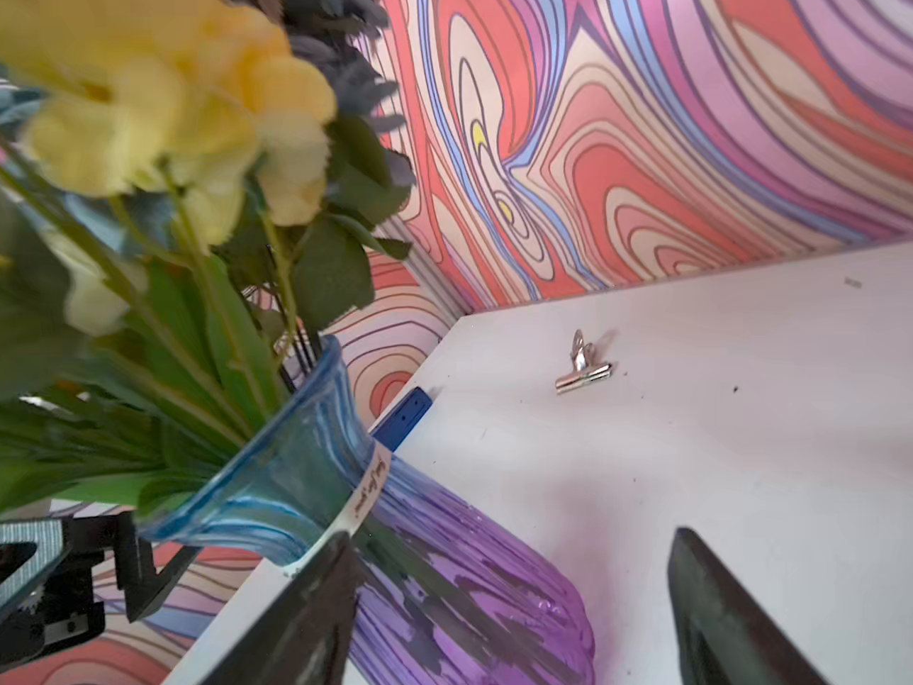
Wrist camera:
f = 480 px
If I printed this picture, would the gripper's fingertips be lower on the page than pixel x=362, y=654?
No
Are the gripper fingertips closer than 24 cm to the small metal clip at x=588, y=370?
No
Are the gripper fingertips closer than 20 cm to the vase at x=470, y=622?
Yes
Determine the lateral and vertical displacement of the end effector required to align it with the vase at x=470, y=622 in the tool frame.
Left by 2.2 cm, down by 13.2 cm
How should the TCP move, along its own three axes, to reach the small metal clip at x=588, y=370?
Right by 6.6 cm, down by 19.4 cm, forward by 32.3 cm
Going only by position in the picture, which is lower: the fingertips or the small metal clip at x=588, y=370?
The fingertips
